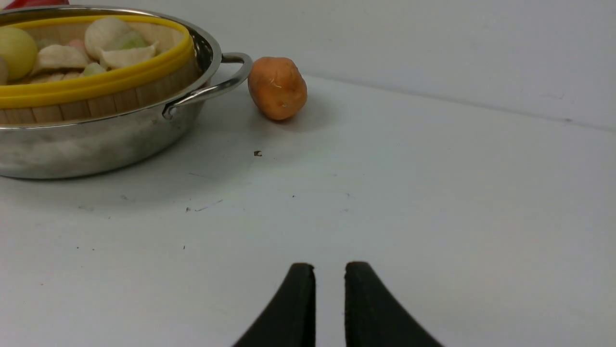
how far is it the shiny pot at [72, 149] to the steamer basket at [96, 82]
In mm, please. 55mm
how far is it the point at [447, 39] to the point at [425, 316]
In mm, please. 365mm
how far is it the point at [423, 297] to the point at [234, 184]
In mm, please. 189mm
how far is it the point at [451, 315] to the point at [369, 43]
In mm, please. 379mm
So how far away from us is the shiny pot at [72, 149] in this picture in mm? 337mm
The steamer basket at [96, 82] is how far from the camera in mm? 338mm
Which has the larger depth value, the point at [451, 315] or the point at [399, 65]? The point at [399, 65]
